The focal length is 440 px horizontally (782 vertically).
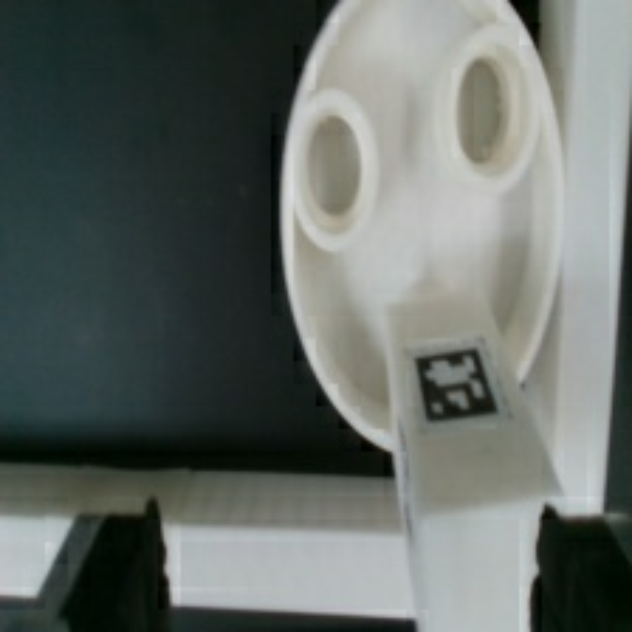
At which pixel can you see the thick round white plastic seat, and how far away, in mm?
(354,311), 189 mm

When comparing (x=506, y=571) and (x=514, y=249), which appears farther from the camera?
(x=514, y=249)

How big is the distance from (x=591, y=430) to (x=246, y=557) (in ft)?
0.45

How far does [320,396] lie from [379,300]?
38 millimetres

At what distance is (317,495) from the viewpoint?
19.5 centimetres

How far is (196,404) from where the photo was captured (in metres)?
0.21

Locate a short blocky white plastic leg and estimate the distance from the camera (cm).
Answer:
(466,495), 11.5 cm

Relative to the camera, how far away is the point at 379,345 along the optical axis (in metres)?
0.19

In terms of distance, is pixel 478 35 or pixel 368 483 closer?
pixel 478 35

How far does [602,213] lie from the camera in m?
0.16

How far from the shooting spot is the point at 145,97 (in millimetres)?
190

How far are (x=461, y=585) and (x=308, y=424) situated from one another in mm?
99

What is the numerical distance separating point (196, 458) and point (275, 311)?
0.06m

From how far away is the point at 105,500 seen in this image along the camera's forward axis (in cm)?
19.2

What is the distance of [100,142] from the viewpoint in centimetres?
19.3

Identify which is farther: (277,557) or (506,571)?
(277,557)

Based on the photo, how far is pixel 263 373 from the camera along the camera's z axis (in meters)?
0.20

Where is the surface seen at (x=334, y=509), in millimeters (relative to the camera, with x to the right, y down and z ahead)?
(6, 47, 188)

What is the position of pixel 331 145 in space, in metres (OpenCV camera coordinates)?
(0.004, -0.038, 0.179)
